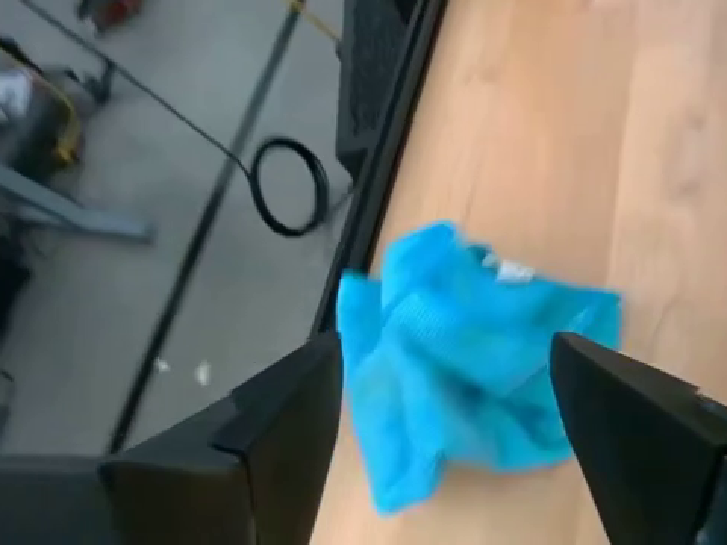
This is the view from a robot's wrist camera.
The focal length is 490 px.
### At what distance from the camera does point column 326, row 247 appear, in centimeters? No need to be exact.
150 cm

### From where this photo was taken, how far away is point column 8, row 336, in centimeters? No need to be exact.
207 cm

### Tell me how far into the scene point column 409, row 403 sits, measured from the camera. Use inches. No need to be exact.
9 in

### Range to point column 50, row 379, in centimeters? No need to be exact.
184 cm

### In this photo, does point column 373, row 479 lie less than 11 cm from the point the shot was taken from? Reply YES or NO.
NO

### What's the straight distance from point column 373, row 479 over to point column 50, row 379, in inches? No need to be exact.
77 in

